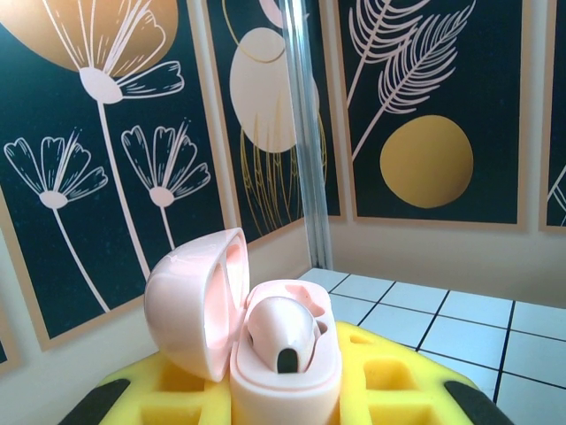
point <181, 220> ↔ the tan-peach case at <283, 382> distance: 53.4 centimetres
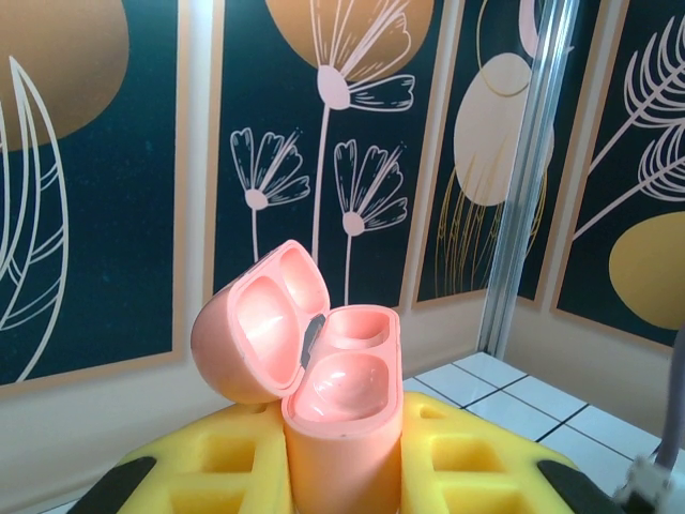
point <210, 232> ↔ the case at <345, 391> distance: 39.4 centimetres
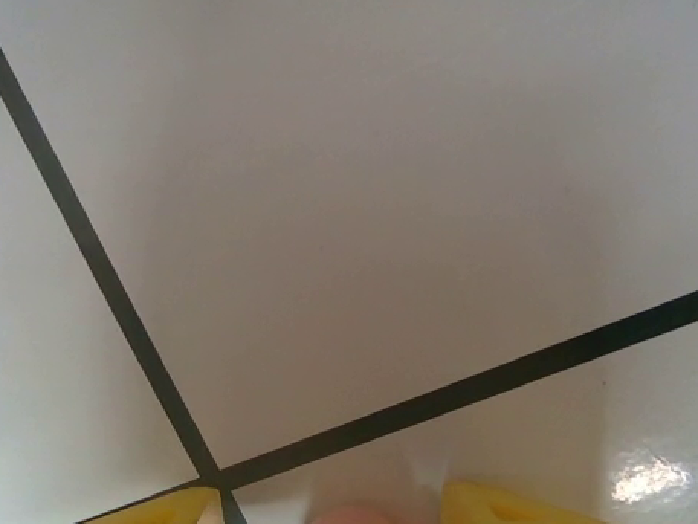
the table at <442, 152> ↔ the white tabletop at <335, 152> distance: 1.5 centimetres
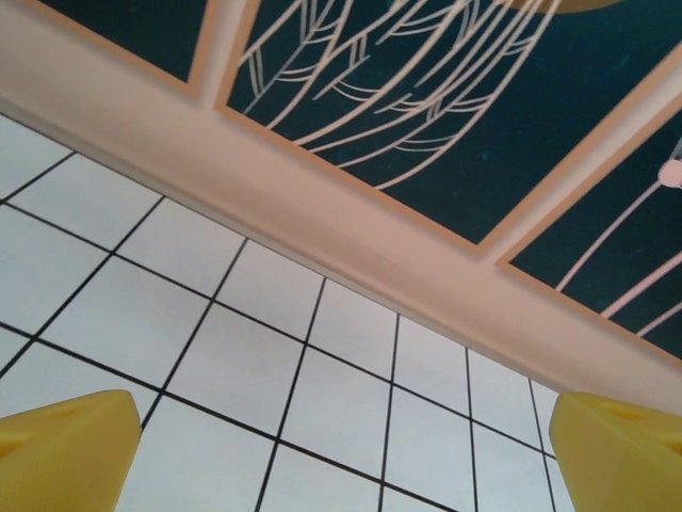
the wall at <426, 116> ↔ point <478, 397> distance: 31.4 centimetres
